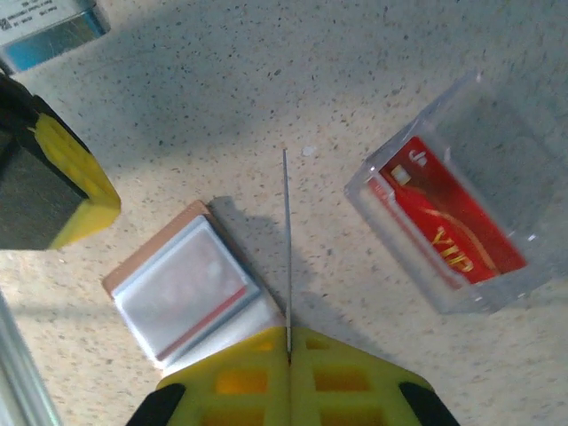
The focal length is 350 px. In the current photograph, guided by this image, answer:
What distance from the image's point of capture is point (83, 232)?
18.3 cm

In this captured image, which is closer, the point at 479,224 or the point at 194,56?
the point at 479,224

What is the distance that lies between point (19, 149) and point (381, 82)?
0.211 metres

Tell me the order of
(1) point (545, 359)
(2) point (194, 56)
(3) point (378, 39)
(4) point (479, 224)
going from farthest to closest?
(2) point (194, 56) → (3) point (378, 39) → (1) point (545, 359) → (4) point (479, 224)

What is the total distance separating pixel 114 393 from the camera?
26.7cm

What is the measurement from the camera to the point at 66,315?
28.1 cm

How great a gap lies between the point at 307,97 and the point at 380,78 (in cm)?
5.2

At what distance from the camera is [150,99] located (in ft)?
0.908

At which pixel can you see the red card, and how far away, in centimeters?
[444, 226], 19.0 centimeters

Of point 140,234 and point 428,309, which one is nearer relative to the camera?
point 428,309

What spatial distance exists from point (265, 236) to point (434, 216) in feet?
0.371

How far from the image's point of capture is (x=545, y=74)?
0.712 ft

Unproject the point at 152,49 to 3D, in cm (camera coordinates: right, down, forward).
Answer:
(-10.8, -13.6, 28.0)

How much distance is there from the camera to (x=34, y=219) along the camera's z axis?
16.0 cm

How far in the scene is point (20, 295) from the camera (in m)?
0.291

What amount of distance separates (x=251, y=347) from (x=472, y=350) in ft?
0.639

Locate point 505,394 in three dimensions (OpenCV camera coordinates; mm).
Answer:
(135, 109, 211)

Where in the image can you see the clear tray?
[506,151]

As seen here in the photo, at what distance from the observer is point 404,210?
0.204 metres
